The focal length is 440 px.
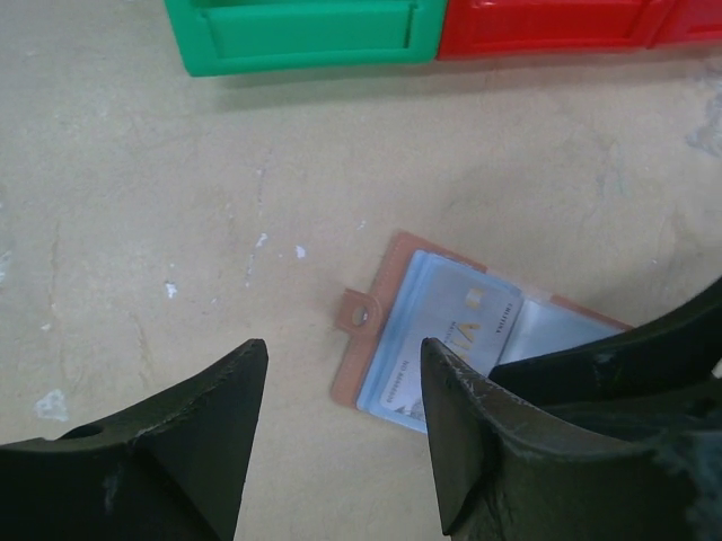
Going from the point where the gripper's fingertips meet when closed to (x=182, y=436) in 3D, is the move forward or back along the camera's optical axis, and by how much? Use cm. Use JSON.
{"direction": "back", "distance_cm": 7.1}

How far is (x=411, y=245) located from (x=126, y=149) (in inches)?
6.24

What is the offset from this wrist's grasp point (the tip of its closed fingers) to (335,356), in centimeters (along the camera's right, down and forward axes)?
(-0.9, 2.2, 10.0)

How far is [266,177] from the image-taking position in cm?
23.6

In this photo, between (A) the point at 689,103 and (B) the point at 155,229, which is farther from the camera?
(A) the point at 689,103

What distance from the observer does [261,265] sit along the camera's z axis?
9.38 inches

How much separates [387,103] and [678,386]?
7.68 inches

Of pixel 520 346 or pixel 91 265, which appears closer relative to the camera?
pixel 91 265

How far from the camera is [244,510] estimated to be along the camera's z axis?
9.65 inches

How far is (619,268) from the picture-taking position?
27.4cm

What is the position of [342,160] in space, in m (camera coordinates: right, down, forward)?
(-0.013, -0.063, 0.242)

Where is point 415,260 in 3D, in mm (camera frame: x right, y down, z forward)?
(27, -7, 245)

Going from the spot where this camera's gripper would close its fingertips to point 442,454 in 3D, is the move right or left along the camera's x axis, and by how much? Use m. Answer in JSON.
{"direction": "right", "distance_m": 0.027}

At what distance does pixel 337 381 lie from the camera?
24.8 centimetres

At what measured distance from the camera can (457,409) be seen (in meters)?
0.09

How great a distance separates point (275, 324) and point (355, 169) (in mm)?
96

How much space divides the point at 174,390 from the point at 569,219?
245 millimetres

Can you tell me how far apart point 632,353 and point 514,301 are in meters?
0.07

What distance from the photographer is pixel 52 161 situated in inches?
8.59

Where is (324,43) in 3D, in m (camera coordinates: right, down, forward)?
(-0.020, -0.106, 0.201)

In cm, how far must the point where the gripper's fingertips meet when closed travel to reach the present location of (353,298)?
10.0

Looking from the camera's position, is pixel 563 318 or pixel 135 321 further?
pixel 563 318

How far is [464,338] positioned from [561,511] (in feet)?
0.64

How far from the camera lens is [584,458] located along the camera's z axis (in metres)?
0.04

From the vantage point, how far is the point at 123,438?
0.215ft
